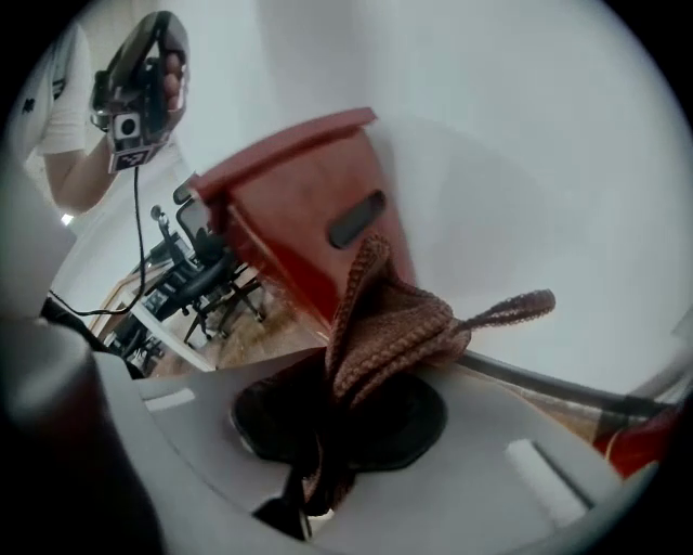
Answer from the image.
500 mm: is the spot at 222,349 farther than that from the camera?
Yes
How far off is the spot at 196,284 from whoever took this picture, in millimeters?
726
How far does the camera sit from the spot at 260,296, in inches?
45.5
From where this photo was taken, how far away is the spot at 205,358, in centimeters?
81.2
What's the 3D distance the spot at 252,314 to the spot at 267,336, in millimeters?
317
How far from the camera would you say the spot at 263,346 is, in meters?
0.739
